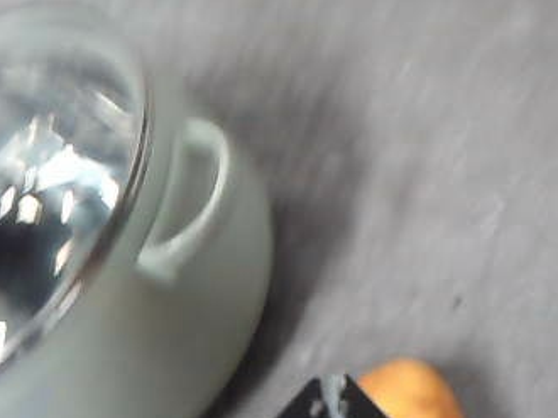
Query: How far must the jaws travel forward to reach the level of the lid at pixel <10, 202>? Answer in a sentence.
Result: In the gripper's forward direction, the gap from the tips to the lid at pixel <10, 202> measures 33.2 centimetres.
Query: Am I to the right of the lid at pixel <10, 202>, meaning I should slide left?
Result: Yes.
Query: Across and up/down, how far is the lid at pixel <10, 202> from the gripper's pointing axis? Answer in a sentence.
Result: In the gripper's own frame, pointing the fingers straight at the lid at pixel <10, 202> calls for a shift of 19.5 centimetres to the left and 7.0 centimetres down.
